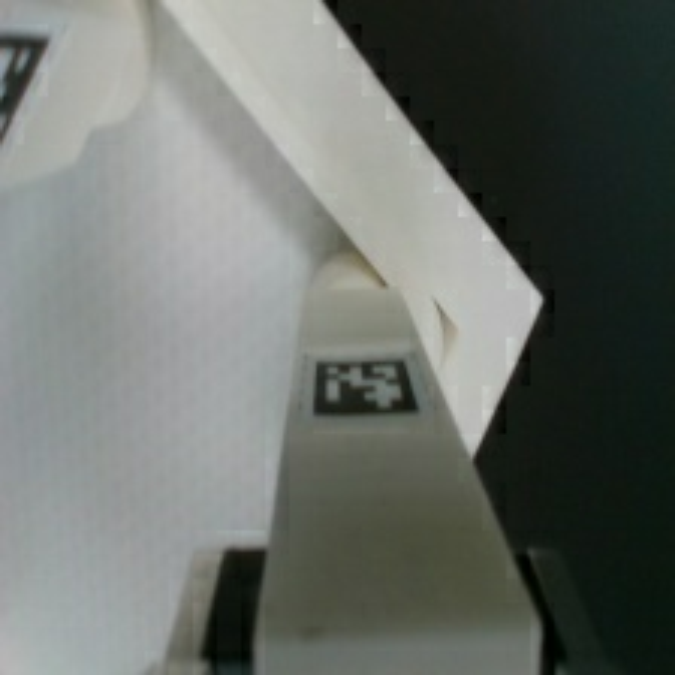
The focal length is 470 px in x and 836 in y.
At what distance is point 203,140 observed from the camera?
17.1 centimetres

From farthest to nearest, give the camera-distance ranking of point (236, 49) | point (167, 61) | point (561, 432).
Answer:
1. point (561, 432)
2. point (167, 61)
3. point (236, 49)

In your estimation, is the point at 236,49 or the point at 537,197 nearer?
the point at 236,49

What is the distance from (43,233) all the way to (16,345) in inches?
1.09

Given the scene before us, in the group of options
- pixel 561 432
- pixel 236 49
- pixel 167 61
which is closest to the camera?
pixel 236 49

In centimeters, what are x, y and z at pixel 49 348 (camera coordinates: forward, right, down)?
(18.1, -11.1, 0.3)

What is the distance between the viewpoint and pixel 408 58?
17.0cm

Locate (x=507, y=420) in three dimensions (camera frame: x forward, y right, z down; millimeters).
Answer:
(194, 67, 20)

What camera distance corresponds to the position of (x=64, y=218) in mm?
174

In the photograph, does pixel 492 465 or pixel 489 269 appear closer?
pixel 489 269

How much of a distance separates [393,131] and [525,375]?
3.36 inches

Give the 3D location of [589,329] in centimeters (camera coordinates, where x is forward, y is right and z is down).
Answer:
(18.9, 9.8, 0.0)

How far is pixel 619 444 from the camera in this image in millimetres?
197

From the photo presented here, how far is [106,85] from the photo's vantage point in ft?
0.456

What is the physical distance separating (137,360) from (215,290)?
0.034 m

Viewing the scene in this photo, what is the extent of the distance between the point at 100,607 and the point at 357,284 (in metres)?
0.134

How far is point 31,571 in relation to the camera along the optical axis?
0.195m

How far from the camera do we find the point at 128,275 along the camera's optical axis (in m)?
0.178

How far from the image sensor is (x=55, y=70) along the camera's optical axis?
0.110 m

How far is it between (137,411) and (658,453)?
0.698ft

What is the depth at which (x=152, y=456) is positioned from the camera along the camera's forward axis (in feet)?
0.623
